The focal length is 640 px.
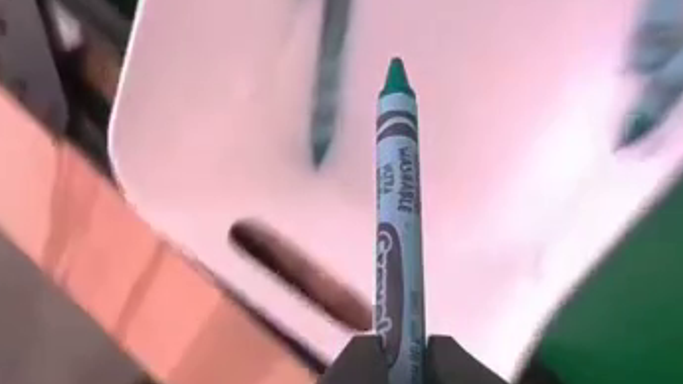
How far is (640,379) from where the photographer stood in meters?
0.231

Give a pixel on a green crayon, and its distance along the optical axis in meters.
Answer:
(396, 270), 0.104 meters

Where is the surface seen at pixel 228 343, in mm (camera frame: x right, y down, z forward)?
(-59, 80, 331)

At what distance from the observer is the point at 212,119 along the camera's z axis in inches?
8.63

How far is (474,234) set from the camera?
0.792ft

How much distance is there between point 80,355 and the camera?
5.980 feet

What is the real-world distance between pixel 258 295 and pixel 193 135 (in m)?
0.058

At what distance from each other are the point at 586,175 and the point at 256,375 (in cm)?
19.8

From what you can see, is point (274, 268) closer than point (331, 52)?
Yes

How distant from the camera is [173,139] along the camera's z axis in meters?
0.207

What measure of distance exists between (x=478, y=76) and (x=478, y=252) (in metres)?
0.065

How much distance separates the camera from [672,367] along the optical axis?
0.224m

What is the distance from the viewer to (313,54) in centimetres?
23.8

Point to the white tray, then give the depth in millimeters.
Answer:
(539, 171), 223 millimeters

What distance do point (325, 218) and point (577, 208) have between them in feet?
0.291

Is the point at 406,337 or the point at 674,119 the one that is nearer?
the point at 406,337

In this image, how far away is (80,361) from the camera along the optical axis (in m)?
1.835

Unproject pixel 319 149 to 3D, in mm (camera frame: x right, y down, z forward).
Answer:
(-9, -16, 254)

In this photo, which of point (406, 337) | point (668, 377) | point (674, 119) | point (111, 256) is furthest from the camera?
point (111, 256)
